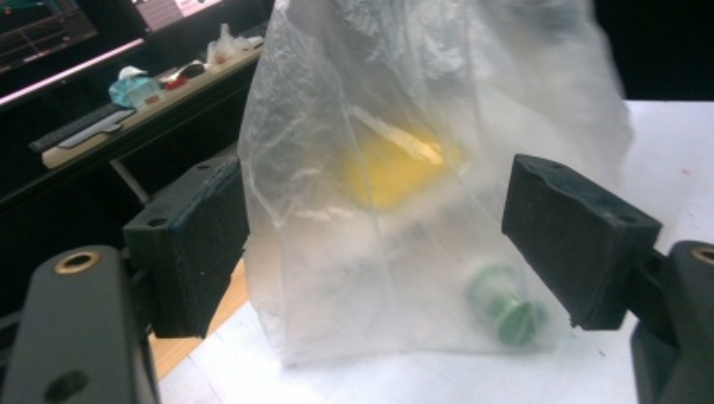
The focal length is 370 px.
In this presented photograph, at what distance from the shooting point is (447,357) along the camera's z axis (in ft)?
0.879

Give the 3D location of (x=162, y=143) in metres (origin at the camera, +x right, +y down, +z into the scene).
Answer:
(-0.792, -0.239, 1.476)

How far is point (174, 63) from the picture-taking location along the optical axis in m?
1.407

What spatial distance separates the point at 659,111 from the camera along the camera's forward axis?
1.324 feet

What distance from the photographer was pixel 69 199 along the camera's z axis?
135.6 centimetres

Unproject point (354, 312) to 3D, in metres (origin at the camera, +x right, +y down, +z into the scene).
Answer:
(-0.003, 0.088, 0.294)

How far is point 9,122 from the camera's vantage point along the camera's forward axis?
1.298 meters

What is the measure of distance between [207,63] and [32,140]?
0.739 m

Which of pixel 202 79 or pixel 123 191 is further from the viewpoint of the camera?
pixel 123 191

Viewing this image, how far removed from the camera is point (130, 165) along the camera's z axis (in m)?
1.397

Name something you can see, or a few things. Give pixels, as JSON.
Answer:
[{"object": "bag", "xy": [421, 169]}]

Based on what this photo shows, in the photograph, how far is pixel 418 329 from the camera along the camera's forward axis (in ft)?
0.927

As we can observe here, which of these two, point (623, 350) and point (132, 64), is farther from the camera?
point (132, 64)

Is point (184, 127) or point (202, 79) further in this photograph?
point (184, 127)

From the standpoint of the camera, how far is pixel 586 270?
7.8 centimetres

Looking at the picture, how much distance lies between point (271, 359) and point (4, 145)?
1.610 meters

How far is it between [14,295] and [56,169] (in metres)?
0.996

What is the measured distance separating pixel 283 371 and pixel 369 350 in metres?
0.076
